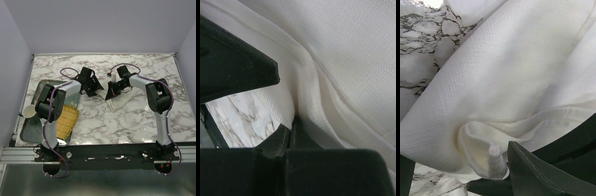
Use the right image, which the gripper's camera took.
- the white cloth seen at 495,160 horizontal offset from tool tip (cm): 2 to the right
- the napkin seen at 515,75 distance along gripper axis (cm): 6
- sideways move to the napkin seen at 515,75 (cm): 4 to the right
